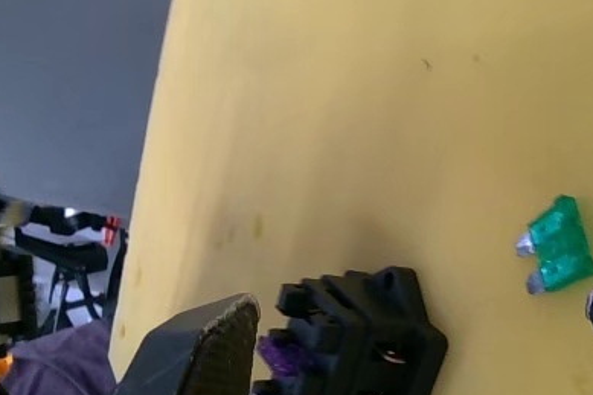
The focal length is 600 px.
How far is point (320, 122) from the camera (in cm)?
24.3
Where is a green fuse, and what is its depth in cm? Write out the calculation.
Pixel: (557, 240)
Edge pixels: (542, 214), (564, 286)
Apparent size = sqrt((564 - 542)^2 + (286 - 214)^2) = 75 px
Actual size: about 1.7 cm
Distance from the camera = focal length * actual size / apparent size = 600 * 1.7 / 75 = 13.6 cm
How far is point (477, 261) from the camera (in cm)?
15.4
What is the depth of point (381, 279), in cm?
17.8
